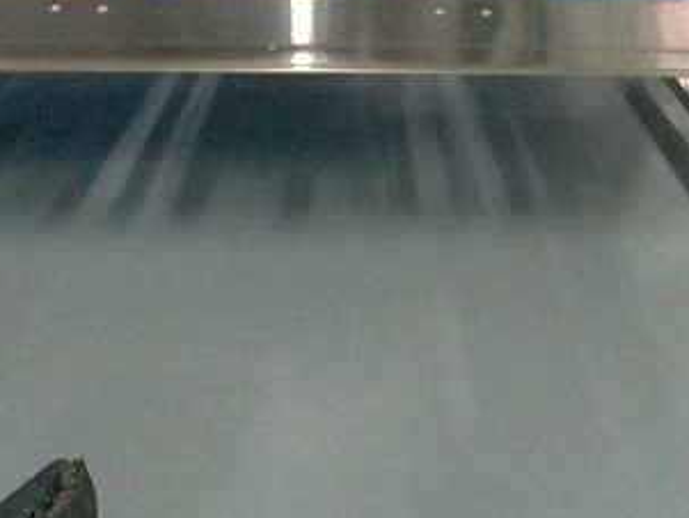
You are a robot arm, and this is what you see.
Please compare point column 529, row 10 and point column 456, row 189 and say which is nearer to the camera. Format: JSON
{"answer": "point column 529, row 10"}

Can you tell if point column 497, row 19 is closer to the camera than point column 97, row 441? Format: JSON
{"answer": false}

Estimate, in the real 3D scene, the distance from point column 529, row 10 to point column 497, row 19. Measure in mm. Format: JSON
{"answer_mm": 40}

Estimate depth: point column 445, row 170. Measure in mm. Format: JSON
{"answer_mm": 1542}

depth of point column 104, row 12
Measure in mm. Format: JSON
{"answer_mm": 1119}

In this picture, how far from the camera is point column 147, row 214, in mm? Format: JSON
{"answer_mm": 1429}

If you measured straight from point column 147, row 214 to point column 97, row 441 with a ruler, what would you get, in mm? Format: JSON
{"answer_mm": 531}

